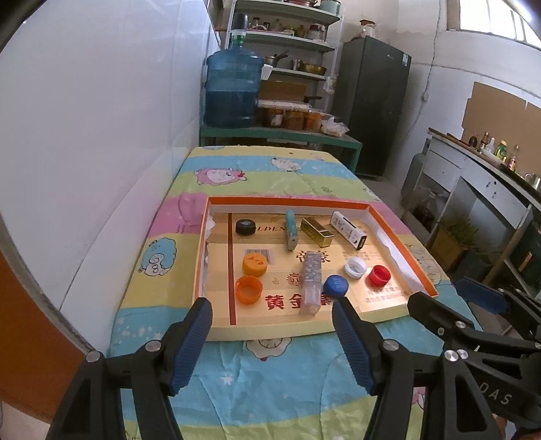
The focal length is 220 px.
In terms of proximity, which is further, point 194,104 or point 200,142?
point 200,142

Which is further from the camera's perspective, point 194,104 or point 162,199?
point 194,104

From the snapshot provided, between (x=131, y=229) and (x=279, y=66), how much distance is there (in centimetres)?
224.1

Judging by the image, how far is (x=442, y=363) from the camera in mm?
51

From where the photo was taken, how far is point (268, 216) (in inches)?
14.74

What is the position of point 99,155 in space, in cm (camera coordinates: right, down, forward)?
(-17.8, -7.2, 17.6)

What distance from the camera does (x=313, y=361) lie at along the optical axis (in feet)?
0.588

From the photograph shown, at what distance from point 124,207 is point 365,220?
0.401 metres

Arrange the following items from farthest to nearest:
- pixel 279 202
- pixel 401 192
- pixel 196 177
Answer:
pixel 401 192, pixel 196 177, pixel 279 202

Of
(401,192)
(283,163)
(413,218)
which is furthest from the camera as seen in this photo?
(401,192)

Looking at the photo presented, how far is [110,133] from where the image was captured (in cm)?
19.1

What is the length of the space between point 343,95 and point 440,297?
2.092 metres

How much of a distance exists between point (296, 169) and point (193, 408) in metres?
0.565

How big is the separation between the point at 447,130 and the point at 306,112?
4.860ft

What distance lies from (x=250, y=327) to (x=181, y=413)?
10.3cm

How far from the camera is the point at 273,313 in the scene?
0.222 m

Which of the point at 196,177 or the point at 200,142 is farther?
the point at 200,142

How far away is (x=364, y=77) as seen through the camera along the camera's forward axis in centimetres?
158.5

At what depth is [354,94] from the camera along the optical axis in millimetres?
1685

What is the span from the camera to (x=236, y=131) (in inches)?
37.36

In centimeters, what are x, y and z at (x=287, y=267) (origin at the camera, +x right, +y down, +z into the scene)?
(2.2, 6.0, 27.7)

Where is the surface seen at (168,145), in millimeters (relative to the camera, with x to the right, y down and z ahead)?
(-224, -170, 438)

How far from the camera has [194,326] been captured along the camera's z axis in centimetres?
8.6
